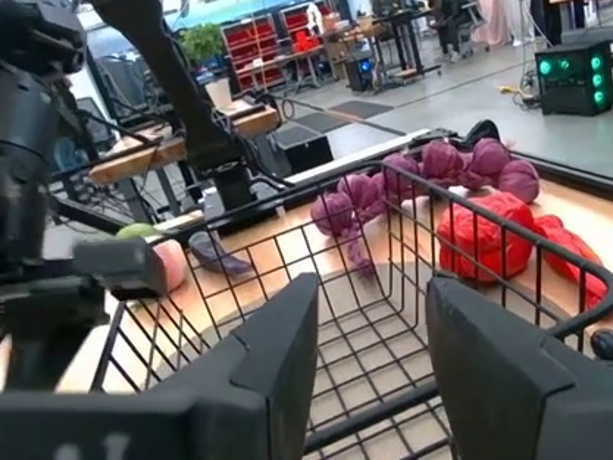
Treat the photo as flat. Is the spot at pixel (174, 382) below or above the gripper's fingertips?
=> below
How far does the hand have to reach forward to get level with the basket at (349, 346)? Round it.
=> 24 centimetres
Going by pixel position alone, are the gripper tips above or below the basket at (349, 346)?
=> above
